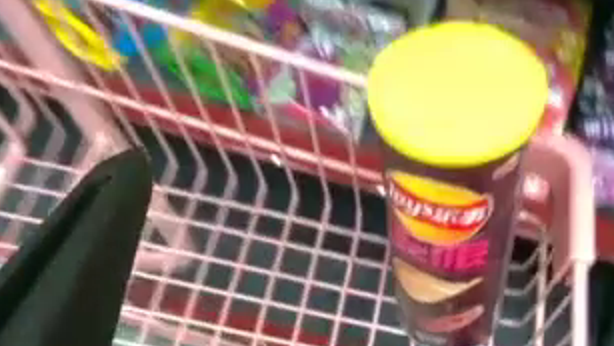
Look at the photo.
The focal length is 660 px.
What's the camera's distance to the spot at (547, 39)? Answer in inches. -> Maybe 26.6 inches.
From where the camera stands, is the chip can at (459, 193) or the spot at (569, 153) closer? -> Looks like the chip can at (459, 193).
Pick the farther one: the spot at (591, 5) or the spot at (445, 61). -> The spot at (591, 5) is the farther one.
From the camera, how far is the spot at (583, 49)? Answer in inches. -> Approximately 26.4 inches.
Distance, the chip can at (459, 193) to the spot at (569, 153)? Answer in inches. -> roughly 4.3 inches
